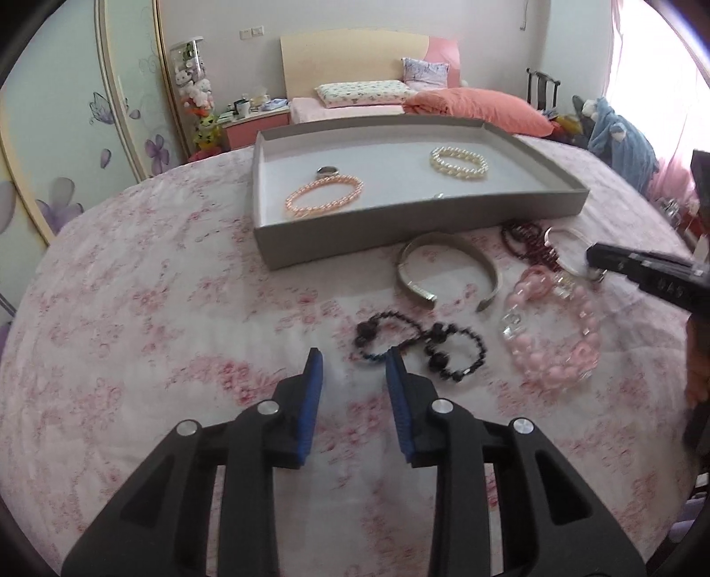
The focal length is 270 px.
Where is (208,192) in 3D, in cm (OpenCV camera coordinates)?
(-15.3, -10.2, 24.5)

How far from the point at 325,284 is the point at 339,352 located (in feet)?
0.15

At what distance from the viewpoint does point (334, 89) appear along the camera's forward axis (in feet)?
4.76

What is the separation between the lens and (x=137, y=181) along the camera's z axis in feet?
3.33

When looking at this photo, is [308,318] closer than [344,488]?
No

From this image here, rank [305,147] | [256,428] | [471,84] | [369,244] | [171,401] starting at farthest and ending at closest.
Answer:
1. [471,84]
2. [305,147]
3. [369,244]
4. [171,401]
5. [256,428]

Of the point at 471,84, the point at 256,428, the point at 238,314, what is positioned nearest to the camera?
the point at 256,428

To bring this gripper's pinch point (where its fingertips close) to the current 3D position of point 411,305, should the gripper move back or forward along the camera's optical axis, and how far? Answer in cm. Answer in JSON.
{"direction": "forward", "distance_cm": 2.1}

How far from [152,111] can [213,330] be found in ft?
6.16

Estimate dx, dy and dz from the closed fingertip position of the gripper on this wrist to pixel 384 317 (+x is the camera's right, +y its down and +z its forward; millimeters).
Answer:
(17, -20, 16)

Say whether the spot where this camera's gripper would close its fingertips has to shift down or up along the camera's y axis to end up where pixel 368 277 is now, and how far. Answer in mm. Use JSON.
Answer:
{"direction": "up", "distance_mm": 42}

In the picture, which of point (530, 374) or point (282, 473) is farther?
point (530, 374)

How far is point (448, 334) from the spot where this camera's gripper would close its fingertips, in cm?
5.2

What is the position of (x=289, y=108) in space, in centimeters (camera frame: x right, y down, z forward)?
(-43.2, -120.0, 148.7)

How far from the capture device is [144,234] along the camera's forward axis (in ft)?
0.68

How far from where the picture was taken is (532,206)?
0.19 metres

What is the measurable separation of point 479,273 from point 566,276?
0.250ft

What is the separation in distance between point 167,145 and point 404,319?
2014mm

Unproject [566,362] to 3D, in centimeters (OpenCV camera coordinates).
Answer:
(12.5, 4.3, 12.0)

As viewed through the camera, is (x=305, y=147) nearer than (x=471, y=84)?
Yes

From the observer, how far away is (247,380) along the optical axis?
12.4cm

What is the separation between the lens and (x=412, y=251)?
179 millimetres

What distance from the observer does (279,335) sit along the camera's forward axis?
14.0cm

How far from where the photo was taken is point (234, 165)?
0.936ft

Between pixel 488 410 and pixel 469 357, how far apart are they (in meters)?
0.03

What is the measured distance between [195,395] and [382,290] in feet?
0.39

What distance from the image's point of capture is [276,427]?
0.223 feet
